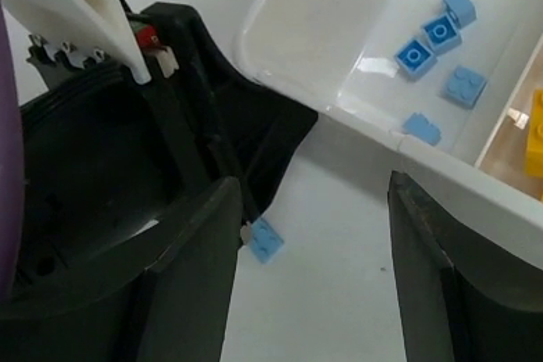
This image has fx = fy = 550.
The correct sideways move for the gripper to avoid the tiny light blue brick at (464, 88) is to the left.
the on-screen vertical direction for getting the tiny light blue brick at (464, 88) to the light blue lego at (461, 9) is up
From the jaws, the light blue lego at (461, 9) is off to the right as seen in the photo.
